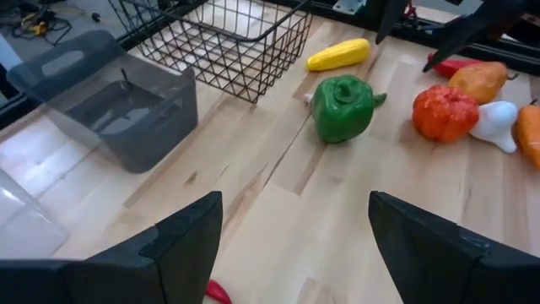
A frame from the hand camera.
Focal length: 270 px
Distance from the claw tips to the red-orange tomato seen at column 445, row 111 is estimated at 33.6 cm.
